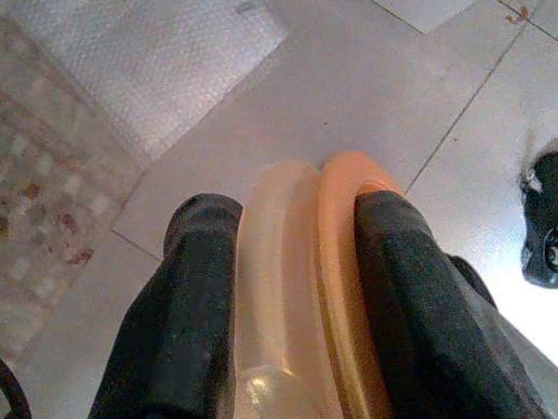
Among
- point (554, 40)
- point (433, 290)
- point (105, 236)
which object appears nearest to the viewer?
point (433, 290)

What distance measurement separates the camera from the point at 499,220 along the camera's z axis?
619mm

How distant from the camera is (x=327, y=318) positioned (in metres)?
0.069

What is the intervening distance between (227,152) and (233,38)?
0.531 ft

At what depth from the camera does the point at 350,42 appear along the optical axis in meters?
0.610

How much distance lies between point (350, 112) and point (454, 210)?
0.199m

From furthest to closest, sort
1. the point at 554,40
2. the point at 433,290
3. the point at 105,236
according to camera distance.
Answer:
the point at 105,236, the point at 554,40, the point at 433,290

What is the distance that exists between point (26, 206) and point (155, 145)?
0.783 ft

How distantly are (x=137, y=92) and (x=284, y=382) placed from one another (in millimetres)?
633

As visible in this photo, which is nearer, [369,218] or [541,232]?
[369,218]

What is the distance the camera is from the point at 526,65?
57.2cm

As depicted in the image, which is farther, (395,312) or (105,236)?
(105,236)

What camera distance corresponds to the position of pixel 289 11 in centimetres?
60.6

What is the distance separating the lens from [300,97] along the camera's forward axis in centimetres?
62.3

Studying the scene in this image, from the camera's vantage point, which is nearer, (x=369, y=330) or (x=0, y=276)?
(x=369, y=330)

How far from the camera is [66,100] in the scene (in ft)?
2.085

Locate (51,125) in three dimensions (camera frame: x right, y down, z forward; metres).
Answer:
(-0.346, -0.128, 0.648)

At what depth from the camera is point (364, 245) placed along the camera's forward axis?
0.253ft

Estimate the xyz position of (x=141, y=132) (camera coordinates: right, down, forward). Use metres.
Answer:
(-0.206, -0.114, 0.644)

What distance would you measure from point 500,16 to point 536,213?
268 mm

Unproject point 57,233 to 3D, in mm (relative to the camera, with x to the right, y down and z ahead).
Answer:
(-348, 37, 679)

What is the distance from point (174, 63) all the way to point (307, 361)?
2.036 feet

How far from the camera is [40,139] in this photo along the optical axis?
653mm
